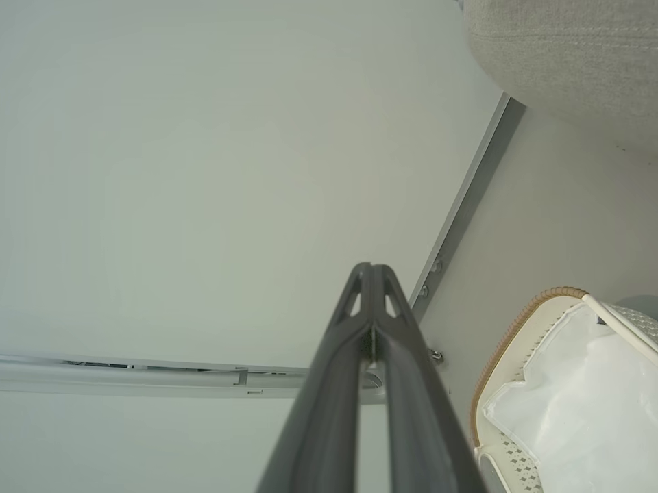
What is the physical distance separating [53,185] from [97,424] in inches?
20.03

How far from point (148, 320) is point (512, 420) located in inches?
32.93

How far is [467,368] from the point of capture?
0.729 m

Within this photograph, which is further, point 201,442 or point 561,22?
point 201,442

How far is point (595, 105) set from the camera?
24.0 cm

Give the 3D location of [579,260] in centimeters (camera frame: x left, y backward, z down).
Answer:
(-40.7, -50.5, 2.1)

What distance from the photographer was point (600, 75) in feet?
0.680

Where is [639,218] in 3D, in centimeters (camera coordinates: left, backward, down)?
(-43.3, -42.5, -4.2)

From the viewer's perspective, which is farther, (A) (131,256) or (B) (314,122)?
(A) (131,256)

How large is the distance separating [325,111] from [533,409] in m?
0.616

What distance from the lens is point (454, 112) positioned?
0.658 meters

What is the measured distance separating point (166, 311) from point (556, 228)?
882 millimetres

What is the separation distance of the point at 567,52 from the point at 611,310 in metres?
0.239

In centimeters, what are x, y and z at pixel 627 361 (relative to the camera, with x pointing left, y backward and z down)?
(-36.0, -35.6, 13.8)

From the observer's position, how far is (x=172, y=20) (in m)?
0.570

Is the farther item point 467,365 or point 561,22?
point 467,365

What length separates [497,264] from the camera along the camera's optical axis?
2.283 ft

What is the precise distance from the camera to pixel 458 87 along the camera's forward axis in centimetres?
63.4

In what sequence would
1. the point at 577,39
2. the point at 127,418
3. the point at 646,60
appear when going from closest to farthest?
1. the point at 646,60
2. the point at 577,39
3. the point at 127,418

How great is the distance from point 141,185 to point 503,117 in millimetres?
732

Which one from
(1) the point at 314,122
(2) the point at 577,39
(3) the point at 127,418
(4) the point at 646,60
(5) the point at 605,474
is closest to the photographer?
(4) the point at 646,60

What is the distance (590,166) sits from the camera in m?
0.519

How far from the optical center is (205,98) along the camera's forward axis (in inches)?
24.87
